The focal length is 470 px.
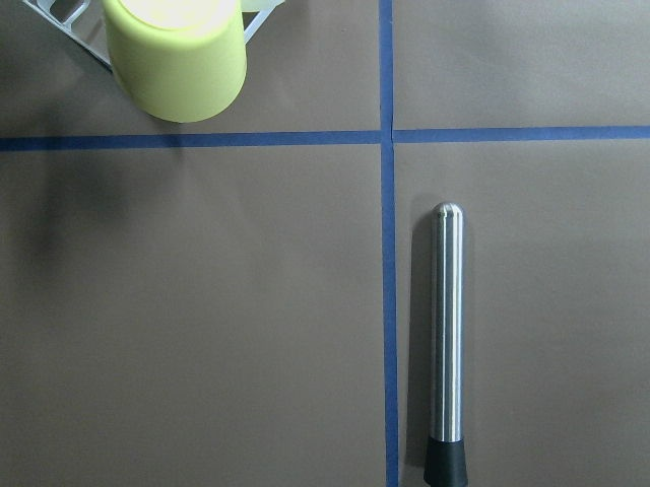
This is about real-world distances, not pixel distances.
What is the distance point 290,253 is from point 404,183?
3.93 inches

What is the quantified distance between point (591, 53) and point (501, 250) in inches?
6.33

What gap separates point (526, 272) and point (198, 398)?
266mm

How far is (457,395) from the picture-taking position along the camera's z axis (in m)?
0.346

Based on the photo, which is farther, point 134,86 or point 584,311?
point 584,311

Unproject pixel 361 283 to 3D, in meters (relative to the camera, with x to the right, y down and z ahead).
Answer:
(0.027, 0.028, 0.356)

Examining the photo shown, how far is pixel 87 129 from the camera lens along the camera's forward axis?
0.347m

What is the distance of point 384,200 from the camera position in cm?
35.3

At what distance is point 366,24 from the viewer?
1.139 ft

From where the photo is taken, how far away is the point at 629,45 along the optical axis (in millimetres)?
350

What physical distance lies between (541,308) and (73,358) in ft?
1.166

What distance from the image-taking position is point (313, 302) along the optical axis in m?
0.356

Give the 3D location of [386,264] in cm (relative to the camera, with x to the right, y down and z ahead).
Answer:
(4.6, 1.4, 35.5)

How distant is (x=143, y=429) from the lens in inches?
14.09

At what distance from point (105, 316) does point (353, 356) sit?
0.621 feet

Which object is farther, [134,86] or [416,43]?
[416,43]

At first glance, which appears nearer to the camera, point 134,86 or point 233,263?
point 134,86

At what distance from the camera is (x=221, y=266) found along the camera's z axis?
354mm

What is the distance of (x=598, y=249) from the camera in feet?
1.170

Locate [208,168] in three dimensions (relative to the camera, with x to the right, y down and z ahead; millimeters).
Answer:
(-87, -57, 350)

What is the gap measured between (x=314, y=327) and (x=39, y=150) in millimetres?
242
